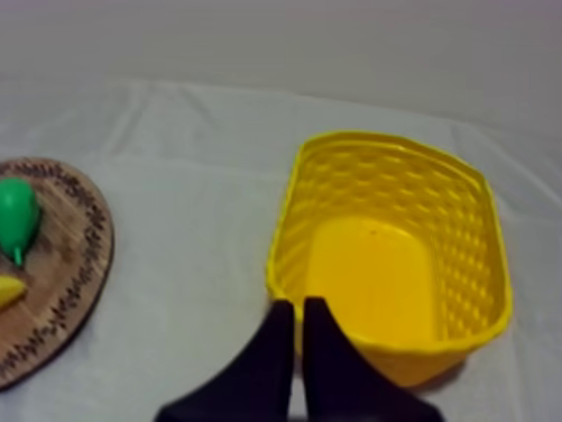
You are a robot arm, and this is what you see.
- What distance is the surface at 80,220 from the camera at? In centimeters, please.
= 42.4
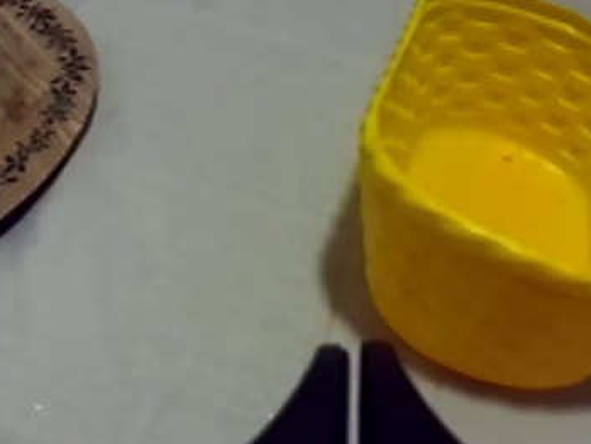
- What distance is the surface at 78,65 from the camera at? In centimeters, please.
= 40.1
